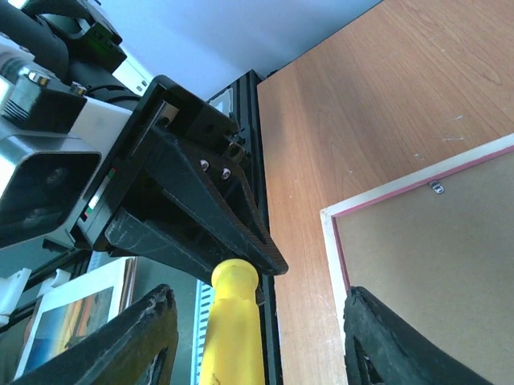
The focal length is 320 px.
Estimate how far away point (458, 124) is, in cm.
36.0
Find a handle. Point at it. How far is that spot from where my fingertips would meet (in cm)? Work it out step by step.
Where the fingertips would meet: pixel (261, 297), depth ≈ 9.6 cm
Handle: pixel (233, 321), depth ≈ 9.3 cm
Ahead = object depth - fingertip depth = 9.3 - 9.6 = -0.3 cm
Right of the fingertips ≈ -0.8 cm
Down from the fingertips ≈ 0.6 cm
Distance = √(ahead² + right² + down²) = √((-0.3)² + (-0.8)² + 0.6²) = 1.0 cm
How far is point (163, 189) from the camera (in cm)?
16.6
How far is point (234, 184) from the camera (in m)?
0.183
